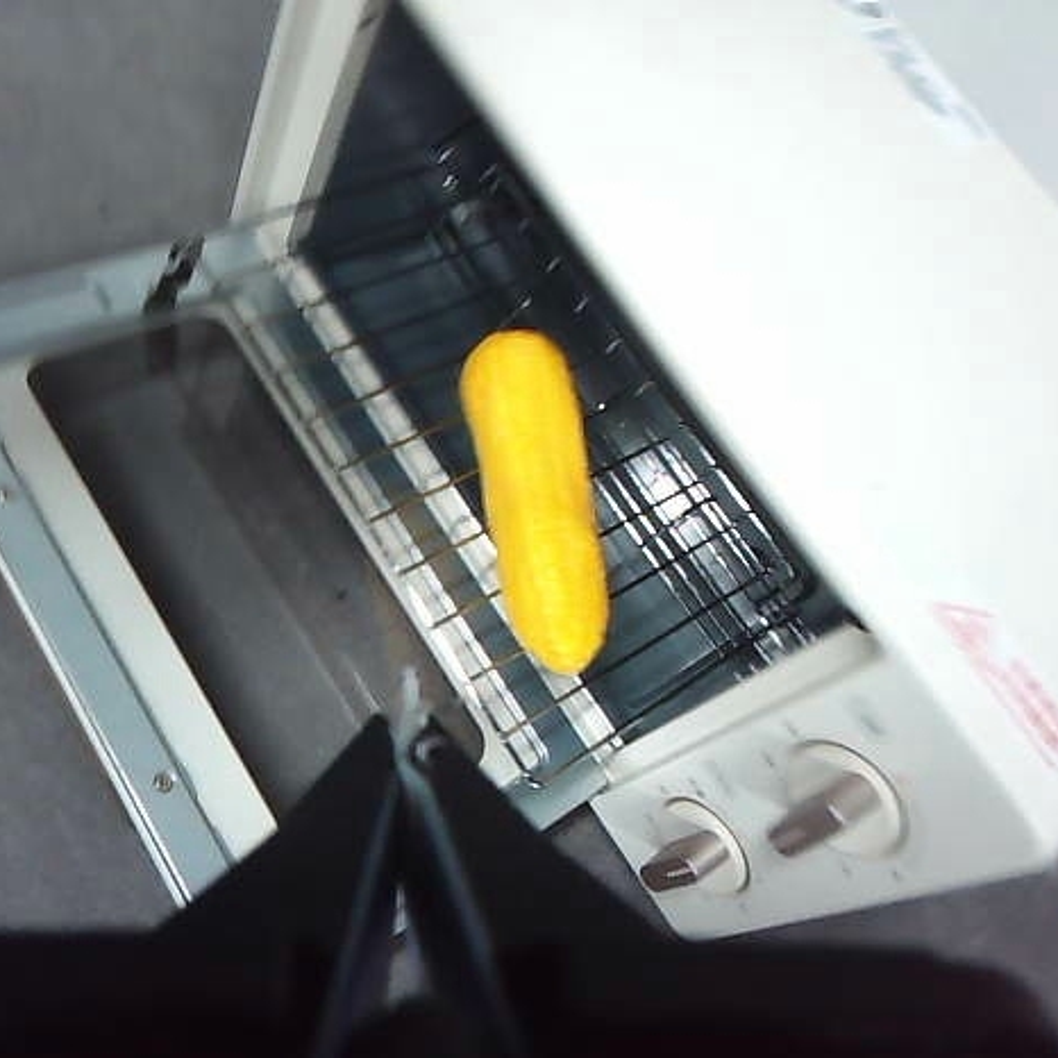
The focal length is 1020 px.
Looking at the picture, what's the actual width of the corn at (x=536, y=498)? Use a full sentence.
The width across the corn at (x=536, y=498) works out to 4.1 centimetres.
